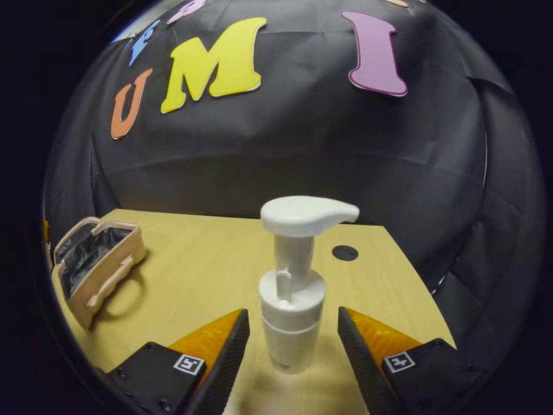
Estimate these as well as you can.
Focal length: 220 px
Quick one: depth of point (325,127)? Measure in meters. Its depth is about 0.513 m.
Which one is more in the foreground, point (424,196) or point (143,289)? Looks like point (143,289).
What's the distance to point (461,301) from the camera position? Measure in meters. Roughly 0.497 m.
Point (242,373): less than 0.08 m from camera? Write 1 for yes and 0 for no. 0
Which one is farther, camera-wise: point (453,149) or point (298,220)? Farther: point (453,149)
